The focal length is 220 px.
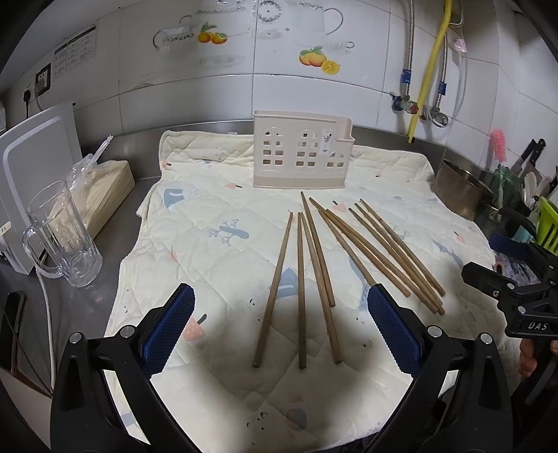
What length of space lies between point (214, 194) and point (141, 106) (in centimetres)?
30.0

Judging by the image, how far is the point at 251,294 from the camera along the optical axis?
225 mm

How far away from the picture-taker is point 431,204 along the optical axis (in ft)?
1.392

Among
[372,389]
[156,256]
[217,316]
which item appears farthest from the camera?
[156,256]

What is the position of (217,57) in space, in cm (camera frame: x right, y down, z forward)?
(-13.6, -36.1, 34.2)

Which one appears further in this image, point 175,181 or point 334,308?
point 175,181

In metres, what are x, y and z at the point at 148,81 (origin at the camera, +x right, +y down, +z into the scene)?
(-0.300, -0.325, 0.334)

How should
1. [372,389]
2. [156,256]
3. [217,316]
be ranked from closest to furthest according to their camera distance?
[372,389], [217,316], [156,256]

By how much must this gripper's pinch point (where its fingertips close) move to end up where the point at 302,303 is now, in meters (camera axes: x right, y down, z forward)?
(0.024, 0.050, 0.089)

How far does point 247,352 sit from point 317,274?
124mm

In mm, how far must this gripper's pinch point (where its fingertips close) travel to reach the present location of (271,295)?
105

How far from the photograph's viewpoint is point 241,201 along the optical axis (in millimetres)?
369

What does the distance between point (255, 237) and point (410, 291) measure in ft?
0.739

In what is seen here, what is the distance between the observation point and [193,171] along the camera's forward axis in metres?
0.423

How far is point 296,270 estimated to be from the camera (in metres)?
0.258

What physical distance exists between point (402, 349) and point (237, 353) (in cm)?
15.4

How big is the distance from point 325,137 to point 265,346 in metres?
0.339

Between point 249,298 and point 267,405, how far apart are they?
11.6 cm

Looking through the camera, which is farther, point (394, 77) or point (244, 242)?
point (394, 77)

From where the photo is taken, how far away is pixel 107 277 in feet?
0.720

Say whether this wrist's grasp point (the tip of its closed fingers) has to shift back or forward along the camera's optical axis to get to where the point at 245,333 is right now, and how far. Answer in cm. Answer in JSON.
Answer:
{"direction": "forward", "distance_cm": 5.7}

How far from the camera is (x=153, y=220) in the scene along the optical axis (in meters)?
0.308

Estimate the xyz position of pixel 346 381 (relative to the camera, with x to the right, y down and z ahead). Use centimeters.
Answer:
(5.9, 14.1, 15.0)

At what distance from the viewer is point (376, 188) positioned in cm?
45.3

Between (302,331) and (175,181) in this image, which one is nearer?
(302,331)

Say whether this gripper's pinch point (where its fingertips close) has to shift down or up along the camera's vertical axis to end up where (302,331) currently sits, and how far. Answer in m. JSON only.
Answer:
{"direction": "down", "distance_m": 0.070}

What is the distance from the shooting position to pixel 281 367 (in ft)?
0.533
